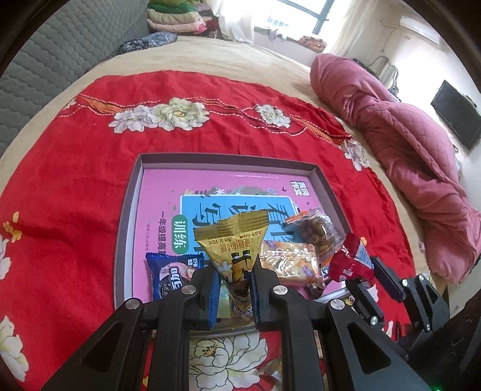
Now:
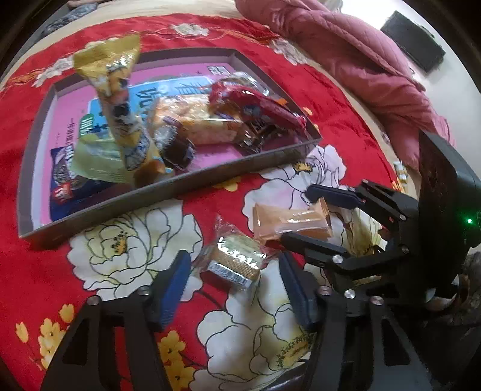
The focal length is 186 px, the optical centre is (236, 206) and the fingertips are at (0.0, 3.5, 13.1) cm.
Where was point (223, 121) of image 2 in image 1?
[307, 276]
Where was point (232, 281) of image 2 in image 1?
[279, 380]
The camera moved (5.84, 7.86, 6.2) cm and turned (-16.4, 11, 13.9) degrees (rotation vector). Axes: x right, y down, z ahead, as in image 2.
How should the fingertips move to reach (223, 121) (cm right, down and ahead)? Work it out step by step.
Same point in image 1: (307, 276)
Lens distortion: too large to triangulate
Depth by eye: about 14.6 cm
Right of the camera: about -1.1 cm
Down from the camera: about -7.2 cm
From the fingertips = (right, down, depth) - fingertips = (-1.1, -7.2, 14.6) - (0.0, 3.5, 13.1) = (-1.1, -10.7, 1.5) cm
Is that point where the fingertips would close? no
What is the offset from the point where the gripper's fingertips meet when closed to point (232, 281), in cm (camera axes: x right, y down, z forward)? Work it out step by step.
Same point in image 1: (279, 380)
Lens distortion: too large to triangulate
Depth by eye: about 11.8 cm
Right of the camera: about -0.3 cm
Down from the camera: about 5.1 cm
From the fingertips = (right, down, depth) - fingertips = (-0.3, 5.1, 11.8) - (0.0, 3.5, 13.1) = (-0.3, 1.6, -1.3) cm
Is that point where the fingertips would close? maybe
